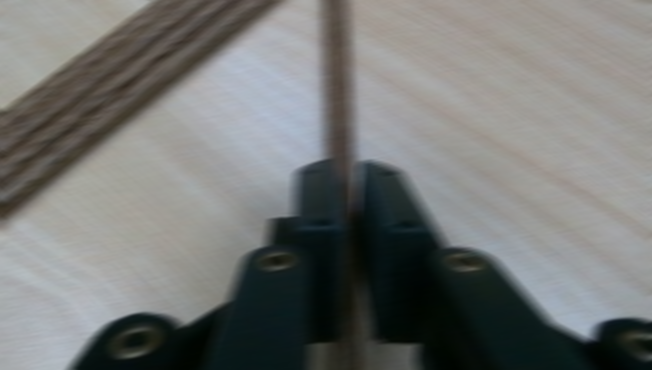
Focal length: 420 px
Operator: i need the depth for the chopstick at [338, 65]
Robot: Roughly 13.3 centimeters.
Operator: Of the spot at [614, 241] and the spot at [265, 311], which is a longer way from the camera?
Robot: The spot at [614, 241], by depth.
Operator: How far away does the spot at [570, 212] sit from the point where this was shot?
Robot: Maybe 12.1 centimeters.
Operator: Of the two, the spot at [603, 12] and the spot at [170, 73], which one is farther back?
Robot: The spot at [603, 12] is deeper.
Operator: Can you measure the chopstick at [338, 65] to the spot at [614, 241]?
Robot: That's roughly 9.4 centimeters.
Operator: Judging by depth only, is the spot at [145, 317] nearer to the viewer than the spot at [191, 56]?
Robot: Yep.
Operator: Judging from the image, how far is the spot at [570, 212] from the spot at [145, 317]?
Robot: Around 11.5 centimeters.
